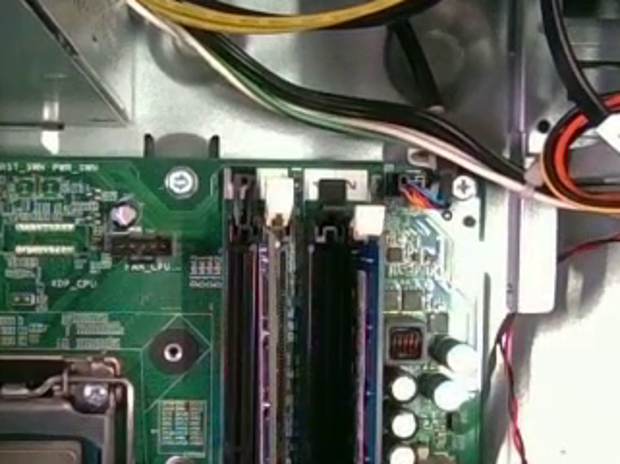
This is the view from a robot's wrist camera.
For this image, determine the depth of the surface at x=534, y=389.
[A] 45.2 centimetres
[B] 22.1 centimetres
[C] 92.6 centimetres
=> B
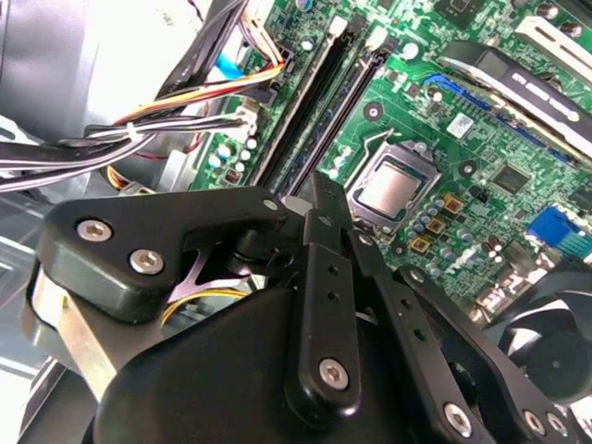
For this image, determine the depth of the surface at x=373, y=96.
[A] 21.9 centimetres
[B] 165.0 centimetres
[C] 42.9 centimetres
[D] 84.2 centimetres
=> A
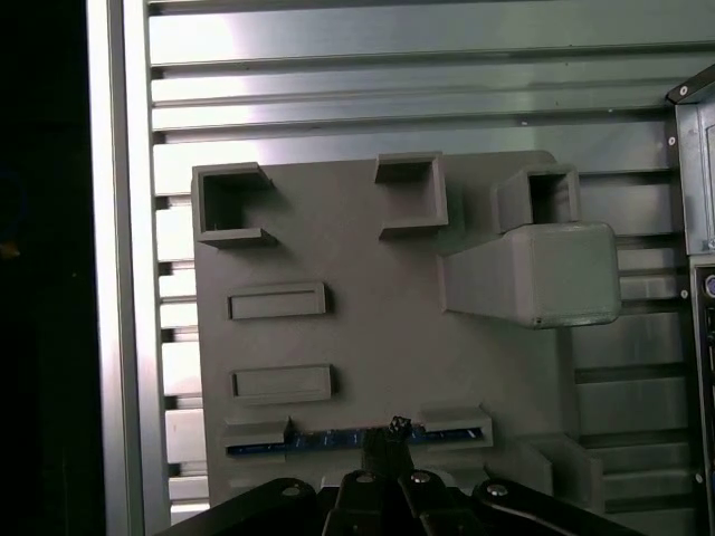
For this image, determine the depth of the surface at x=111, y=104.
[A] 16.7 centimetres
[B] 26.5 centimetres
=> B
